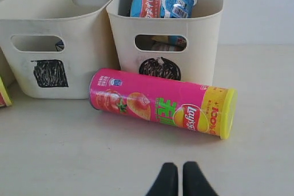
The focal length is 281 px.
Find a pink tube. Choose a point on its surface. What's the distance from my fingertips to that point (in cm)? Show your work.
Where the fingertips would meet: pixel (180, 181), depth: about 12.0 cm
Pink tube: pixel (161, 102), depth: about 38.4 cm
Forward = object depth - fingertip depth = 38.4 - 12.0 = 26.4 cm
Right of the fingertips: about -2.8 cm
Down from the fingertips: about -3.7 cm
Straight-line distance = sqrt(forward^2 + right^2 + down^2) = sqrt(26.4^2 + (-2.8)^2 + (-3.7)^2) = 26.8 cm
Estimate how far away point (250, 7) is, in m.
0.613
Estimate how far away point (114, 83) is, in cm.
40.8
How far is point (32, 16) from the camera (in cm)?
53.5
